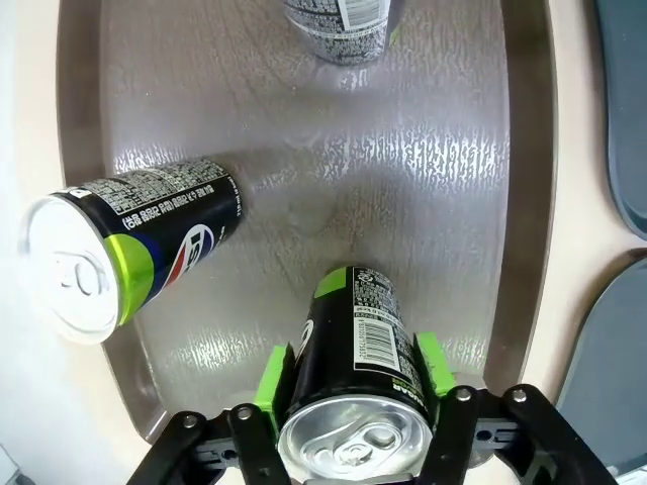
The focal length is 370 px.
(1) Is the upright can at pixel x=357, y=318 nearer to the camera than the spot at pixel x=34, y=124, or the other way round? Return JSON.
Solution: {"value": "upright can at pixel x=357, y=318"}
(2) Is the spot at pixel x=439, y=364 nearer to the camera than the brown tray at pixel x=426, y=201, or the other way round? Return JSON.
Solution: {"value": "spot at pixel x=439, y=364"}
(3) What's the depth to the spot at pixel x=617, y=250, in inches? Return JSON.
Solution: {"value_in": 7.7}
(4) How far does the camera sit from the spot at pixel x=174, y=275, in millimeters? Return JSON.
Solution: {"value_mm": 135}
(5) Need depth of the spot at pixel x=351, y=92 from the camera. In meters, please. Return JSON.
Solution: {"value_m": 0.182}
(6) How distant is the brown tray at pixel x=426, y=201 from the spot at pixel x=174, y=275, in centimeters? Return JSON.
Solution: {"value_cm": 13.6}
